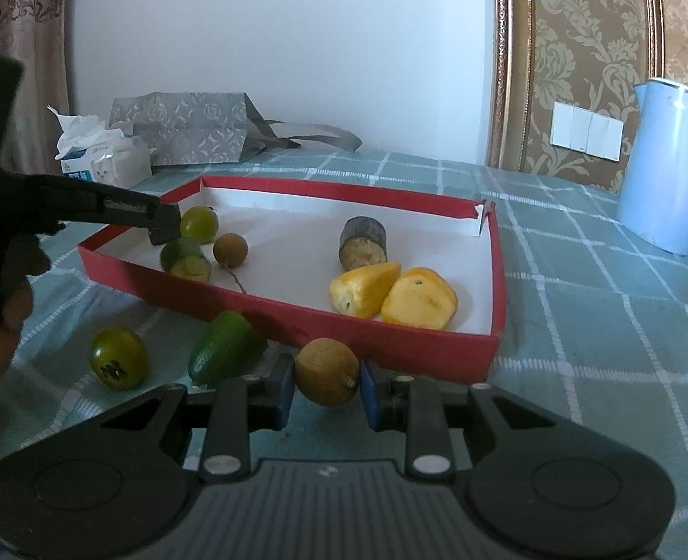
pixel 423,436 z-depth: 68 mm
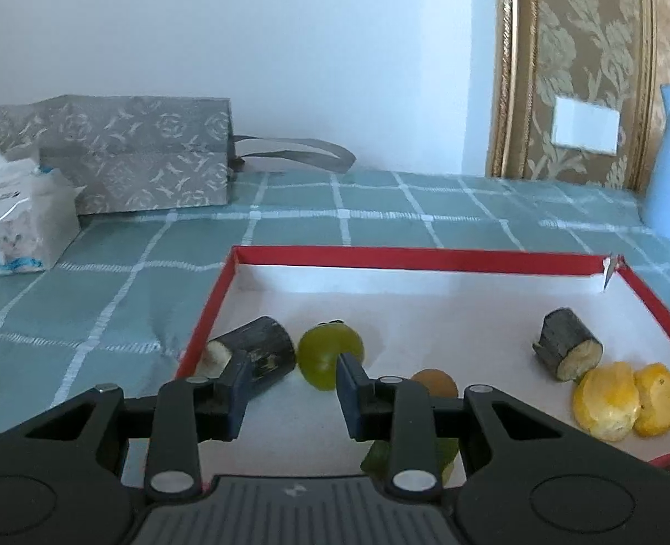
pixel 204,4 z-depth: 574 mm
